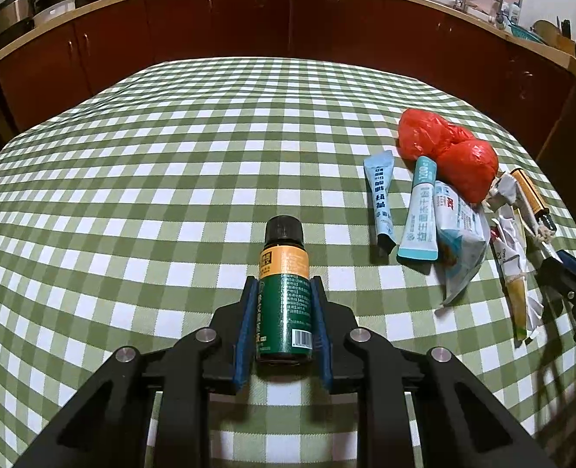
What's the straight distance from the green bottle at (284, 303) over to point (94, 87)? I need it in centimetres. About 119 cm, straight-line.
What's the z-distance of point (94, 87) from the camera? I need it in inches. Point (94, 87) sits about 30 in away.
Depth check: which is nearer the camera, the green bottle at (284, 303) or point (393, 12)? The green bottle at (284, 303), I think.
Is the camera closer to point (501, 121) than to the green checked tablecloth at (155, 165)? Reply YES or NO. NO
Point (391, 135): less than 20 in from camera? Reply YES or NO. YES
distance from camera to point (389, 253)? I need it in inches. That's 6 in.
